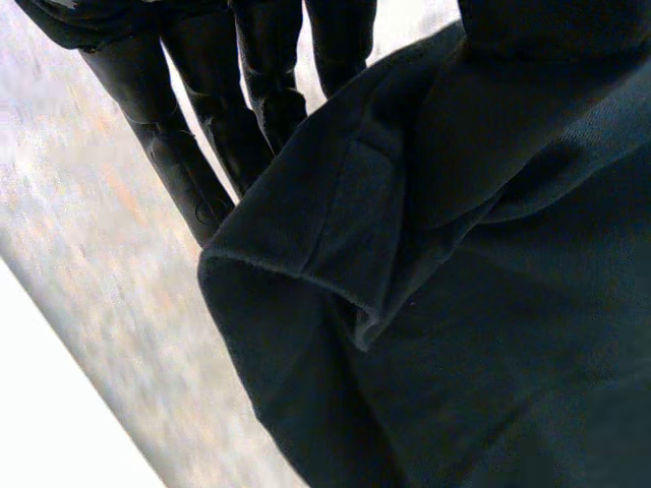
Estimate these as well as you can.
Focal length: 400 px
<question>Distance of the point at (390, 28) from the lens?</question>
<answer>It's about 75.8 cm away.</answer>
<question>Can you tell how far the point at (309, 65) is from the camera?</question>
<answer>Roughly 72.3 cm from the viewpoint.</answer>
<question>Taking depth into account, what's the distance between the point at (390, 28) and the point at (309, 65)?</question>
<answer>Somewhere around 17.9 cm.</answer>
